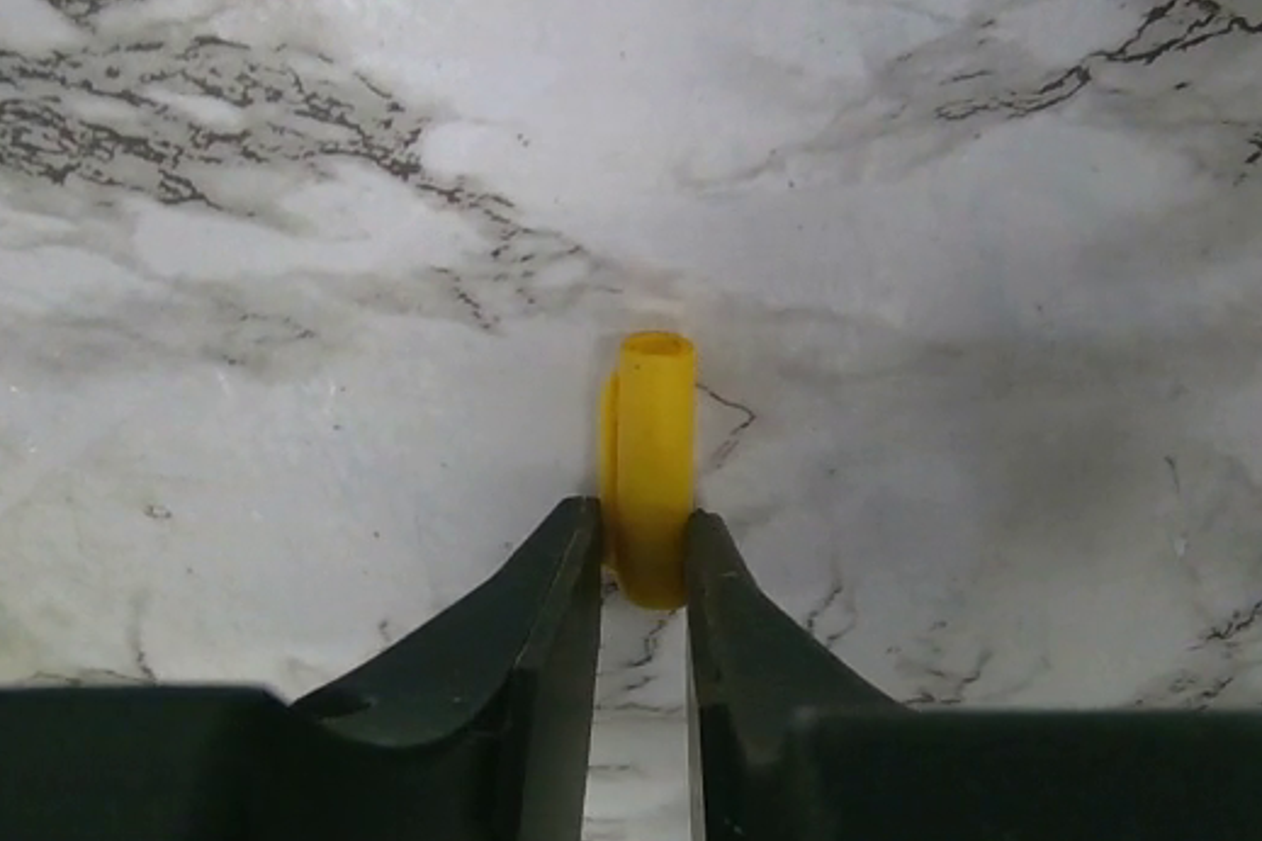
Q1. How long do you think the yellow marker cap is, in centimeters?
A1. I'd put the yellow marker cap at 4 centimetres.

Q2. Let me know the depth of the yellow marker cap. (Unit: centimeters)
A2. Approximately 13 centimetres.

